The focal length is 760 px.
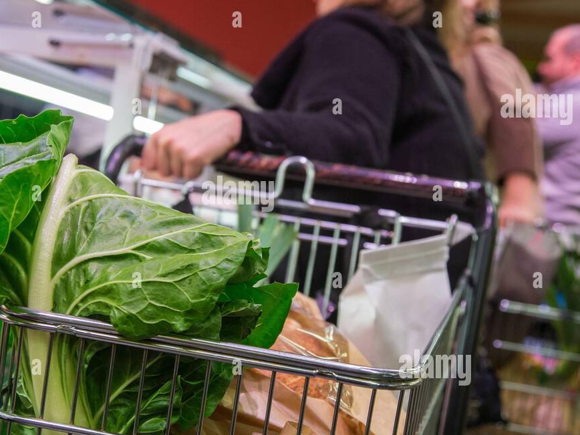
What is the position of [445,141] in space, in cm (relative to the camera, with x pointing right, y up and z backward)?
(38, 18, -188)

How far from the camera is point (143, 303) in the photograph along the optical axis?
0.70m

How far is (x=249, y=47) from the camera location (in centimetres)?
756

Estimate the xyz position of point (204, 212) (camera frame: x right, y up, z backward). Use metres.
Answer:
(-0.22, 0.01, -1.94)

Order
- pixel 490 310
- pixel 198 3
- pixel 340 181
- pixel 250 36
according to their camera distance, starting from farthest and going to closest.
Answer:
pixel 250 36, pixel 198 3, pixel 490 310, pixel 340 181

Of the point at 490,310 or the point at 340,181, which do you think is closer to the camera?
the point at 340,181

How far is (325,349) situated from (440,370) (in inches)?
8.2

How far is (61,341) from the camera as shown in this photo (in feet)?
2.44

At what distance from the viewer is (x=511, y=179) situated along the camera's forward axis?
123 inches

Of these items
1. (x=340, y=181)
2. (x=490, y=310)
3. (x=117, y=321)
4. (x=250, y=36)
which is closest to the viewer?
(x=117, y=321)

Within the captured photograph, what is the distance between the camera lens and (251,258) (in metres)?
0.74

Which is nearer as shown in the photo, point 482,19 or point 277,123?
point 277,123

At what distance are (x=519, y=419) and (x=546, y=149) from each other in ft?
6.46

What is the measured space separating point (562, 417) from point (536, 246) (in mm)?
613

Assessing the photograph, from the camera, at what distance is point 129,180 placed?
4.90ft

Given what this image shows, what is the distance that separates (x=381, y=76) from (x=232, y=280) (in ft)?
3.55

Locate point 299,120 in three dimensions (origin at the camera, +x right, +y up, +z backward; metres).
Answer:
(0.02, 0.19, -1.52)

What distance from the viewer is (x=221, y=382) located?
796 mm

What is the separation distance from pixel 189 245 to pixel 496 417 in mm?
1459

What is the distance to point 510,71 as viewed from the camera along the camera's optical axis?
329 cm

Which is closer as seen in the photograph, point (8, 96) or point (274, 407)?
point (274, 407)

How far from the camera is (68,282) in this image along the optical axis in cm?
73

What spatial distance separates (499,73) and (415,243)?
7.31ft
